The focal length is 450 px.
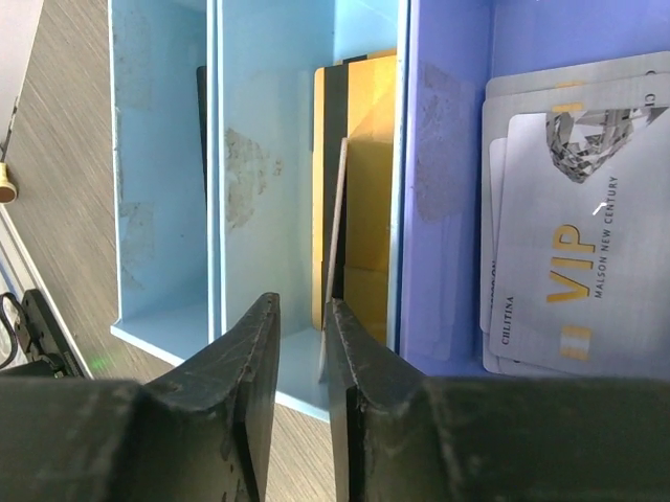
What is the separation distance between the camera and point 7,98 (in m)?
0.48

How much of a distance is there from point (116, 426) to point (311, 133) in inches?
7.08

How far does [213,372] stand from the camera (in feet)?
0.26

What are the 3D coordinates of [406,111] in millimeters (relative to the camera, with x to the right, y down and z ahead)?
(19, -38, 124)

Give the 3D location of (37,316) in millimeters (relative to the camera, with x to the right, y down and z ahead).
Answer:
(-289, 63, 419)

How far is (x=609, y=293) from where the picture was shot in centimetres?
14.6

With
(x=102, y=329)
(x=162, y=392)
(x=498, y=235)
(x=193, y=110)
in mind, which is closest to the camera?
(x=162, y=392)

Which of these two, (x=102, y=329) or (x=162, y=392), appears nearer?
(x=162, y=392)

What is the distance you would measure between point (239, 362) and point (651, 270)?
12.6 centimetres

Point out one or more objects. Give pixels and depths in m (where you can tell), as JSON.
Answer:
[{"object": "credit cards", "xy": [587, 263], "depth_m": 0.149}, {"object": "dark card", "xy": [203, 134]}, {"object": "thin pale card", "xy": [335, 231], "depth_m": 0.193}]

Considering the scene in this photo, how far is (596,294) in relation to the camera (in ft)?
0.49

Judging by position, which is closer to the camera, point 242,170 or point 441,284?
point 441,284

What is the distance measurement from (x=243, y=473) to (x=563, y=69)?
0.495 ft

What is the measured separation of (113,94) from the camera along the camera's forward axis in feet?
0.67

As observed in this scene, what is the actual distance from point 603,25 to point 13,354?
20.09 inches

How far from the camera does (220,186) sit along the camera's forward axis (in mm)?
167

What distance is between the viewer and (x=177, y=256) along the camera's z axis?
236 mm

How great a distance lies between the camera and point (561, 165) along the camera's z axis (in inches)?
5.89
